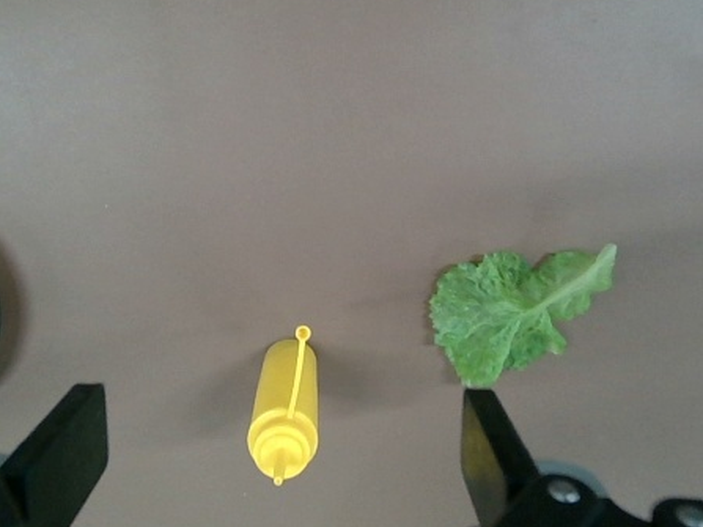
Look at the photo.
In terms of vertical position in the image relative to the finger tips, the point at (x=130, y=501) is further down.
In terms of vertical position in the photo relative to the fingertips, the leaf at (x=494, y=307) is further up.
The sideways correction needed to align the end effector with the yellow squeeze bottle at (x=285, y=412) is 0.7 inches to the left.
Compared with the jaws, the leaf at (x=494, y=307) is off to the right.
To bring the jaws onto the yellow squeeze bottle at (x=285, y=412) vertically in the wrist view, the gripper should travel 5.0 inches down.
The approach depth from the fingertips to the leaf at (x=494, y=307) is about 14.1 inches.
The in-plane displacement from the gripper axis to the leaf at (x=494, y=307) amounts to 6.2 inches to the right and 3.7 inches down.
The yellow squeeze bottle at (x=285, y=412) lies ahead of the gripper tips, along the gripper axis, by 9.4 inches.
